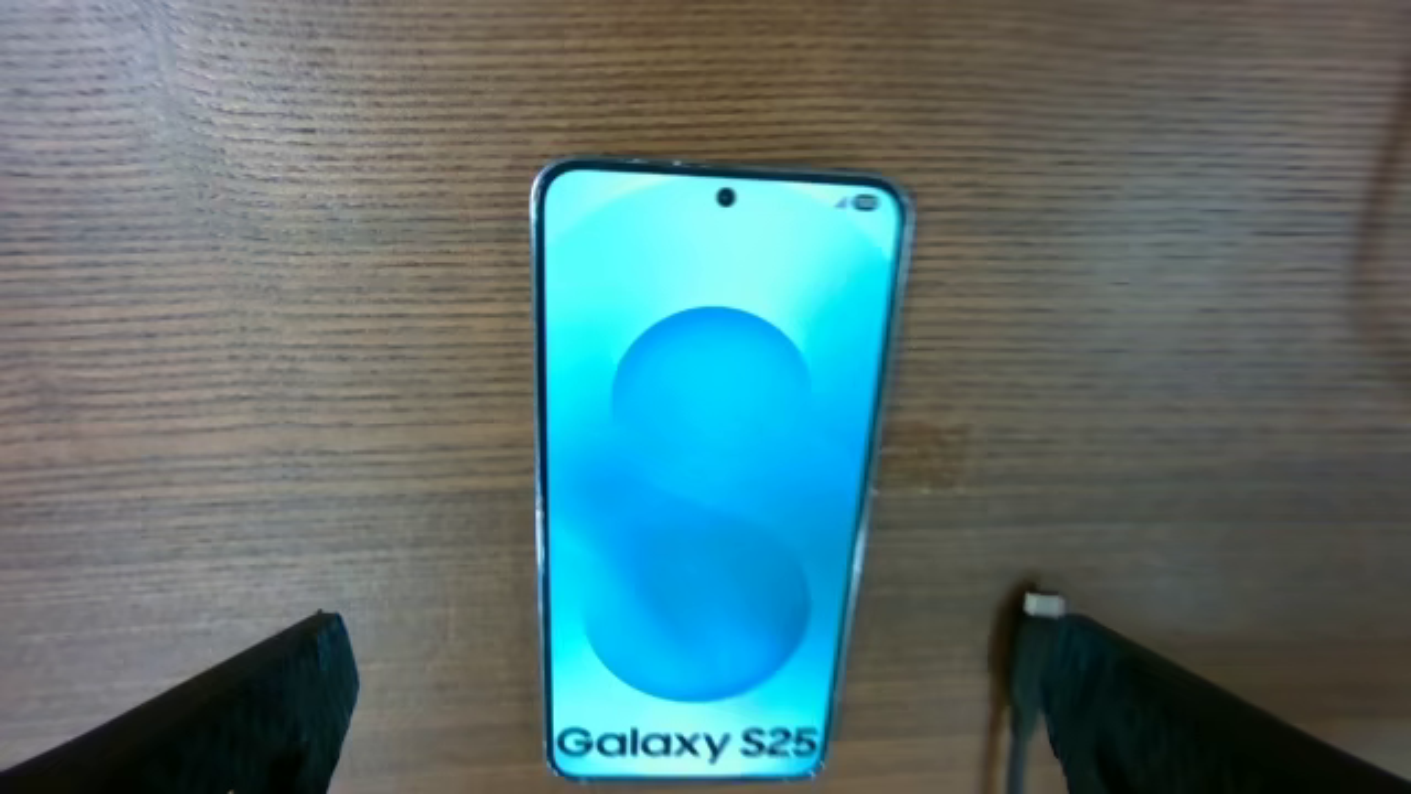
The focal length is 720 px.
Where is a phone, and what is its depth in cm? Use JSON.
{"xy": [722, 272], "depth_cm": 13.6}
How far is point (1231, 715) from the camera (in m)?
0.07
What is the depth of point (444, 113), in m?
0.13
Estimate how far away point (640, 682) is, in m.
0.17
